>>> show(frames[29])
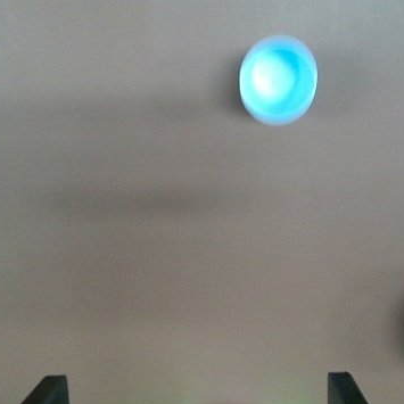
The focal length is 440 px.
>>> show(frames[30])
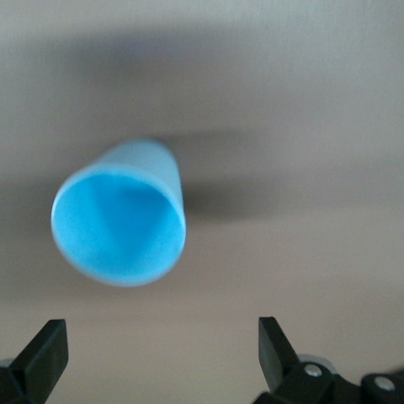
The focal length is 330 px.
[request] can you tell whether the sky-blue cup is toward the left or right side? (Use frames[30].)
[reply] left
